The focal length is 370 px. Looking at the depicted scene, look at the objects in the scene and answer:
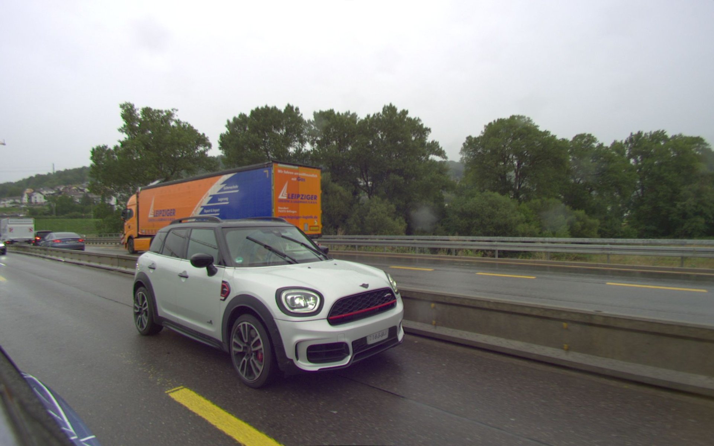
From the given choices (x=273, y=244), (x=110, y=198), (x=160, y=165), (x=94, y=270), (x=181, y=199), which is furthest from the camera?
(x=110, y=198)

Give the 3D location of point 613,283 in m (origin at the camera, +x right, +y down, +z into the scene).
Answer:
(9.15, 2.11, 12.96)

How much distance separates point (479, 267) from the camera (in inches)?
632

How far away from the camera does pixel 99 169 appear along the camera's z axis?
6365 centimetres

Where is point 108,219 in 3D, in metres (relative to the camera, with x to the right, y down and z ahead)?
(-43.96, -0.39, 67.04)

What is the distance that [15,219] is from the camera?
118 ft

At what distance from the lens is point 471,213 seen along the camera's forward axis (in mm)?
71834

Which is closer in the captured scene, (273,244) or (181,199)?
(273,244)

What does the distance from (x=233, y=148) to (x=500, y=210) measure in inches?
1983

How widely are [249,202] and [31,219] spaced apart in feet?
117

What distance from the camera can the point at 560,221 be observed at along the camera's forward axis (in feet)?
253

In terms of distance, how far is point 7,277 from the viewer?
12781 mm

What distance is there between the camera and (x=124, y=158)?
6399 cm

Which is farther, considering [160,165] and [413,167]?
[413,167]

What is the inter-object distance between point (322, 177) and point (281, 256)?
999 centimetres

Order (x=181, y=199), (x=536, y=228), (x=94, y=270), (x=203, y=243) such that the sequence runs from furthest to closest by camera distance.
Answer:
(x=536, y=228) → (x=181, y=199) → (x=94, y=270) → (x=203, y=243)

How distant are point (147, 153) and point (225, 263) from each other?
71.5m

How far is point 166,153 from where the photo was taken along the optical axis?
201 ft

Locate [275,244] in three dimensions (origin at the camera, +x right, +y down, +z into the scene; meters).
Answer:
(-1.14, 0.33, 5.54)

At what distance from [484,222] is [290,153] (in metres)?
38.5

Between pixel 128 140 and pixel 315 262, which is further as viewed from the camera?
pixel 128 140

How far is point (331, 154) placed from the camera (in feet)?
227

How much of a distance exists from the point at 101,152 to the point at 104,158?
5.29 feet
